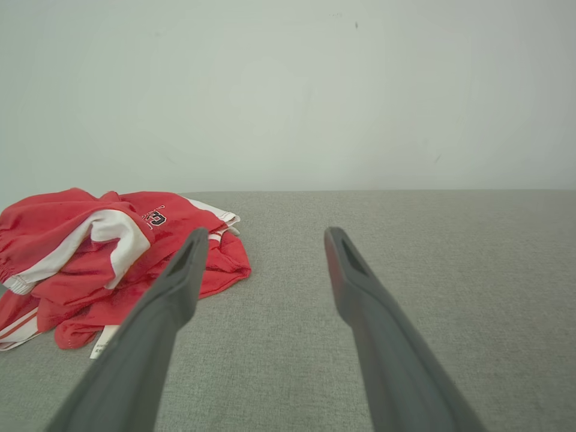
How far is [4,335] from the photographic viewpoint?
0.805ft

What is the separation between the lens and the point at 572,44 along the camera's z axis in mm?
515

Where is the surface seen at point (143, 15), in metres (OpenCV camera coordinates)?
(-0.263, -0.366, 0.513)

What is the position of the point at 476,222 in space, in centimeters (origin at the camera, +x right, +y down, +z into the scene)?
(24.1, 0.9, 38.9)

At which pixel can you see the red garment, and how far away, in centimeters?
[87,264], 24.5 centimeters

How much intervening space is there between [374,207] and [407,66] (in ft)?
0.962

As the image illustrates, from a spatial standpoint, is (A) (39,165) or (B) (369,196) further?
(A) (39,165)

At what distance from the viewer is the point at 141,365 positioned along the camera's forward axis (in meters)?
0.057

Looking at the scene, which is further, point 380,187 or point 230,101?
point 380,187

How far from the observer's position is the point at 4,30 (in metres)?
0.523

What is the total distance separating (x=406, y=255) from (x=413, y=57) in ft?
1.294

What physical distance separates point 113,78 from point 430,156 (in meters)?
0.663

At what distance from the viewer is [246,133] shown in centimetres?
60.8

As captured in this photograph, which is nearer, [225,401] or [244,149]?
[225,401]

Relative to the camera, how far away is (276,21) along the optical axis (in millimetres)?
515

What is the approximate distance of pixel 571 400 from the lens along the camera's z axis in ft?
0.668

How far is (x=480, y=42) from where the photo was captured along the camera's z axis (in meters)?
0.521

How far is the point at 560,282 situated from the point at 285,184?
475 millimetres
